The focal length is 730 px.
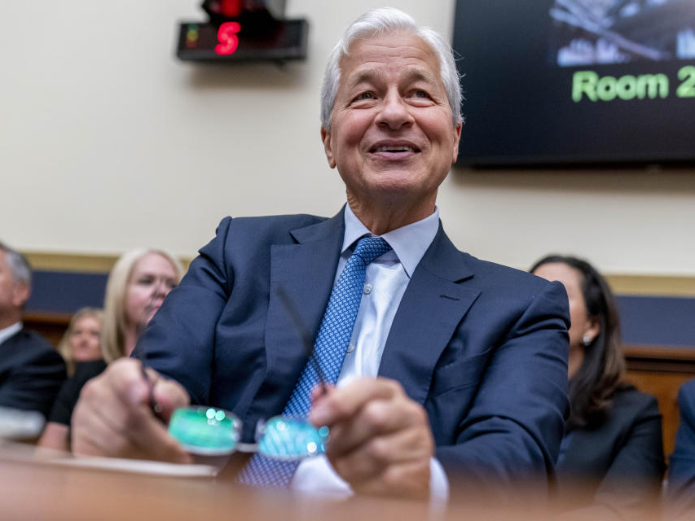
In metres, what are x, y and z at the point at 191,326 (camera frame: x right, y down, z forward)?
(-0.23, 0.10, 1.09)

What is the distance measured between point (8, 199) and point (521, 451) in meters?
2.95

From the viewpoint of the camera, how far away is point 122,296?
259 centimetres

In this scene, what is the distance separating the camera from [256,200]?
3.02 metres

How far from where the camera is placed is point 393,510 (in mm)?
403

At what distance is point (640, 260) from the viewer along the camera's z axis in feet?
8.44

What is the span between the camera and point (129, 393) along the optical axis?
63cm

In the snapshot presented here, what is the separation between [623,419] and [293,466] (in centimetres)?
137

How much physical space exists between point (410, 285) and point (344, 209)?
0.23 m

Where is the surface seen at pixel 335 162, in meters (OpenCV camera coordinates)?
(-0.02, -0.18, 1.35)

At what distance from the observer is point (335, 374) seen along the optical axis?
1.05 m

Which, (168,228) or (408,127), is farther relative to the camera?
(168,228)

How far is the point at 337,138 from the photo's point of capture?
1281 millimetres

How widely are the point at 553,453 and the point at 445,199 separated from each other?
188 centimetres

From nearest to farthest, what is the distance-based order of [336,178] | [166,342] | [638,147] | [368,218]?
[166,342] → [368,218] → [638,147] → [336,178]

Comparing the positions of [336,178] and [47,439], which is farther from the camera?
[336,178]

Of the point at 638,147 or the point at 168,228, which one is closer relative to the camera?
the point at 638,147

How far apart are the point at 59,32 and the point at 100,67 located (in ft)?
0.89

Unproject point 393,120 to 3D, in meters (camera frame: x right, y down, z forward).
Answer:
(0.08, -0.23, 1.21)

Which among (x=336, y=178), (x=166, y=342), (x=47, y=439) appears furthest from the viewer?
(x=336, y=178)

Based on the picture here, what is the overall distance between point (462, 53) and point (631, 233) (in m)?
0.91

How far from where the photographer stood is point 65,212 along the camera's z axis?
317 centimetres

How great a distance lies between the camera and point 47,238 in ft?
10.4
